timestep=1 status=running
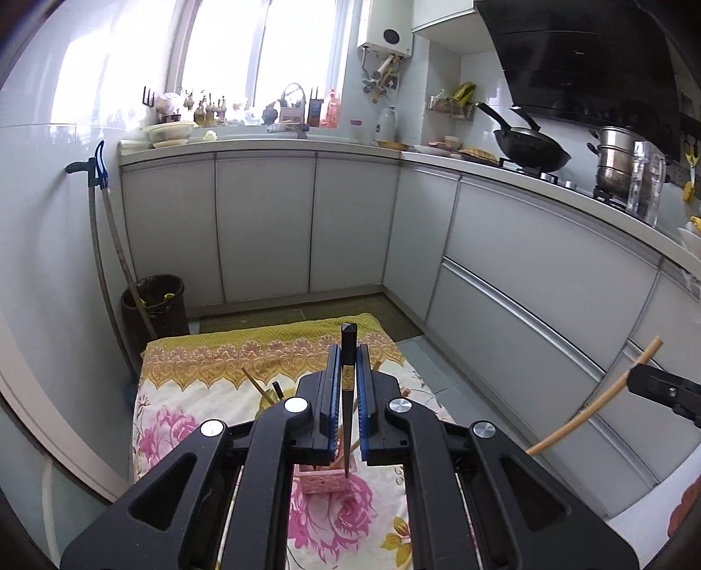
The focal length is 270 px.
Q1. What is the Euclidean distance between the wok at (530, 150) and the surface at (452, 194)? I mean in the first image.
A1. 14.2 in.

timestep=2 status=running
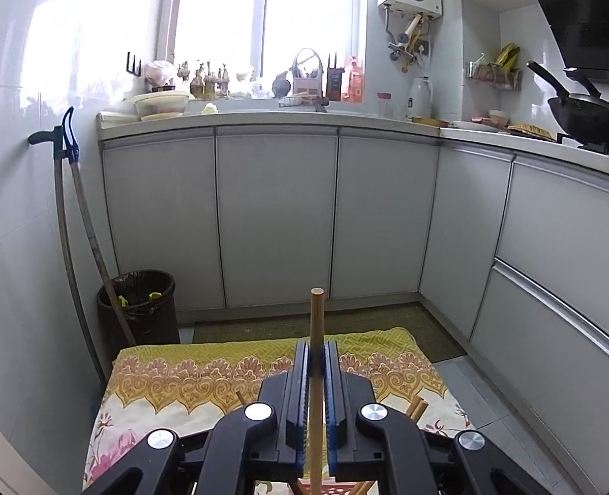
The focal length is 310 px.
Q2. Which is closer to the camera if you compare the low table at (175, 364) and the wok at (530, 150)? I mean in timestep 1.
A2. The low table.

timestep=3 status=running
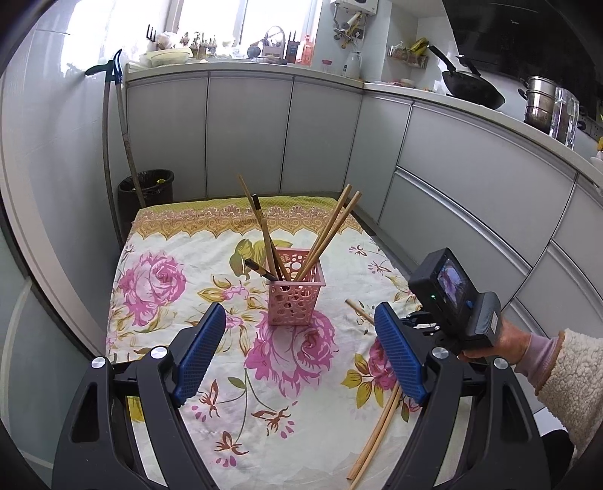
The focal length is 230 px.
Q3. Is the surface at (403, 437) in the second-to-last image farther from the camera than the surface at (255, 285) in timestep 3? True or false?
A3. False.

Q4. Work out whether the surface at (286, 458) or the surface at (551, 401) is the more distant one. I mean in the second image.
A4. The surface at (551, 401).

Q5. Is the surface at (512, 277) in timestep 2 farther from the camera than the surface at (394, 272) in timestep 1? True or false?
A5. False.

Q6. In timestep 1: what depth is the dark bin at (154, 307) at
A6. 27.1 in.

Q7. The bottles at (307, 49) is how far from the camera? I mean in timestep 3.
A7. 48.2 in.

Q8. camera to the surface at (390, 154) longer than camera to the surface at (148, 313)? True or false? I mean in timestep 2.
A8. True.

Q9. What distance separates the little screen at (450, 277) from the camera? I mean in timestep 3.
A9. 8.5 in.

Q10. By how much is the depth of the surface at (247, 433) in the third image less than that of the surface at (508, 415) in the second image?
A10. 19.8 in.

